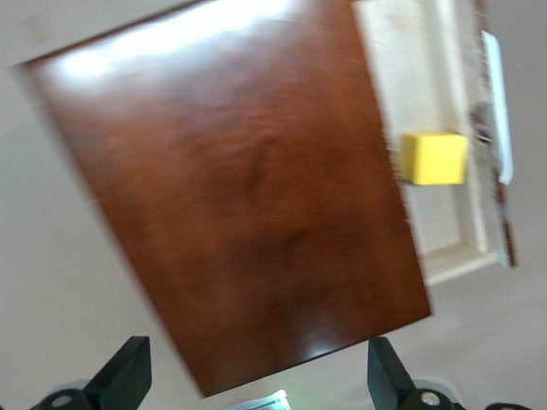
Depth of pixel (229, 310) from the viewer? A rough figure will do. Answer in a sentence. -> The depth is 14 inches.
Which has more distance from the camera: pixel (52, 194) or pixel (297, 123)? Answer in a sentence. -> Pixel (52, 194) is further.
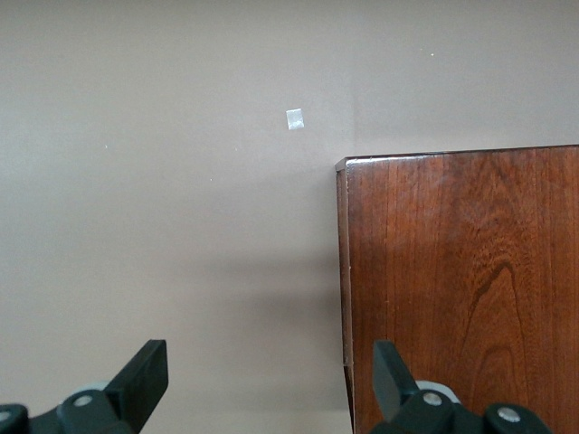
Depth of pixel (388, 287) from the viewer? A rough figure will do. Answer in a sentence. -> The depth is 14 inches.
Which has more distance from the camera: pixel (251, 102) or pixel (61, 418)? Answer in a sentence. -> Pixel (251, 102) is further.
